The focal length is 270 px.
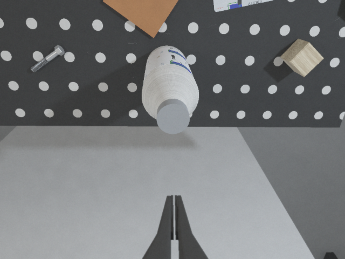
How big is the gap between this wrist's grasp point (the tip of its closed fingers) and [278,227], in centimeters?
59.2

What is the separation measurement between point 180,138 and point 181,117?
0.791 meters

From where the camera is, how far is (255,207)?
70.7 centimetres

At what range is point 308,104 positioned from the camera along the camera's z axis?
456 millimetres

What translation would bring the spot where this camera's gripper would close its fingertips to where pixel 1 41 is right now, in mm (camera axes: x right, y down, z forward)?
(-248, -166, 235)

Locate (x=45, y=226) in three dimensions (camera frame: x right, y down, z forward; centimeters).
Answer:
(-29.9, 22.8, 62.7)

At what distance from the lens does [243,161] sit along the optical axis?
90.4cm

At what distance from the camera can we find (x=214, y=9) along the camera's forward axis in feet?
1.248

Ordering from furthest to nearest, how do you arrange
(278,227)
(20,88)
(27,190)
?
1. (27,190)
2. (278,227)
3. (20,88)

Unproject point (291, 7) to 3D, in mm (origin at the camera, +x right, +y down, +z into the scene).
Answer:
(171, -176, 385)

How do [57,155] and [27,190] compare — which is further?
[57,155]

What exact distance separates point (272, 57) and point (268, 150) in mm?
1297

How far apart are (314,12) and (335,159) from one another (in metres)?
1.562

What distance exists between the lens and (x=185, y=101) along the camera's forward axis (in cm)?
26.2

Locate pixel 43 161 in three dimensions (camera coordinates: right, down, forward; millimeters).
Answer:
(-417, 104, 864)

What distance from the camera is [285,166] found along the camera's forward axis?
168.1 centimetres

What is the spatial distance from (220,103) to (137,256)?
36.6 centimetres

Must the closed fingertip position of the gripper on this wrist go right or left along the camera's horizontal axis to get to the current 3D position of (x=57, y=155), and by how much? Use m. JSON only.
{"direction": "left", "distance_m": 0.388}

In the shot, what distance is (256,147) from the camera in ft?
5.260

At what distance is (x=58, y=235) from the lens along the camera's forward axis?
1.994 ft

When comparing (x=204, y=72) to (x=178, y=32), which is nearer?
(x=178, y=32)

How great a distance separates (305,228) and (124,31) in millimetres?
2059

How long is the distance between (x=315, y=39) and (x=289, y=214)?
1742 mm

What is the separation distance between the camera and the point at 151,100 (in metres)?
0.272

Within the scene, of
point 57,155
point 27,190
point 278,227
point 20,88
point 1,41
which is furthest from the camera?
point 57,155

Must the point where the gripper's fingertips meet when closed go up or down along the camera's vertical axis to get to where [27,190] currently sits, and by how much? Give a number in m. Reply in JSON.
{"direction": "down", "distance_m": 0.129}
